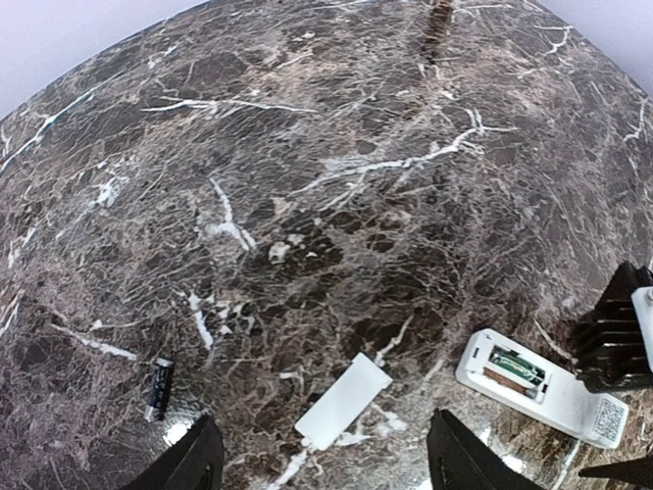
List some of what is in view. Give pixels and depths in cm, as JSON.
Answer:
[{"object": "loose white battery cover", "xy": [344, 400], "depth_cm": 19.8}, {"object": "dark marble table", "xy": [306, 153], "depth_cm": 27.1}, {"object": "dark loose battery", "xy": [159, 389], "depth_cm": 19.6}]

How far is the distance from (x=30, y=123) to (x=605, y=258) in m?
0.620

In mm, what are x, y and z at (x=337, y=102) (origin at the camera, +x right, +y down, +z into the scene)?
(17, -128, 294)

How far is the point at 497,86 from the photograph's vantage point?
31.4 cm

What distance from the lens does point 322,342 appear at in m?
0.214

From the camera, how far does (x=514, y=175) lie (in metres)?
0.267

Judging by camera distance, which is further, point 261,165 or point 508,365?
point 261,165

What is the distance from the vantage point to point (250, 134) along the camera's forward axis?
0.279 m

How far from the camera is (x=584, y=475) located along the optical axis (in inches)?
5.63

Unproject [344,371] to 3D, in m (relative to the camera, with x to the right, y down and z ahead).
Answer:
(0.016, 0.077, 0.207)

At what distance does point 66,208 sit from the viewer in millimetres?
253

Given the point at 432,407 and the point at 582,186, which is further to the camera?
the point at 582,186

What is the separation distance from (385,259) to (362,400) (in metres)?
0.094

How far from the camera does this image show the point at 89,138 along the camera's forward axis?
28.4 cm

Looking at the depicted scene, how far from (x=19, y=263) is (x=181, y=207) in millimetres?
167

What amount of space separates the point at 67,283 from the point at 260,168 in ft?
0.592

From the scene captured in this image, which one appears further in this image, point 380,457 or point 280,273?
point 280,273

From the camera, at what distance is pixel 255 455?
0.607 ft
